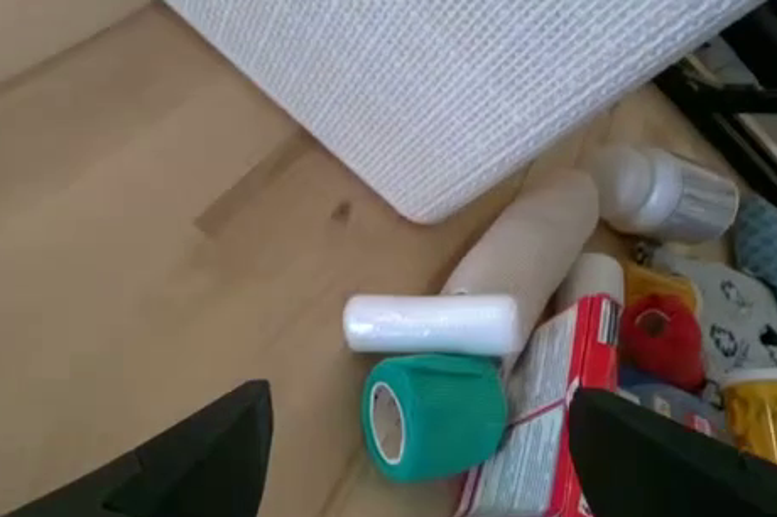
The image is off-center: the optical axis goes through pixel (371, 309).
how far away is the white tube from the gripper's fingertips in x, y and z? use m and camera axes x forward, y left, z up, measuring from the fingertips.
Answer: (0.125, -0.015, 0.014)
Assuming the axes x forward, y left, z up, what is the location of the green roll in m relative to the camera?
Answer: (0.217, -0.026, -0.044)
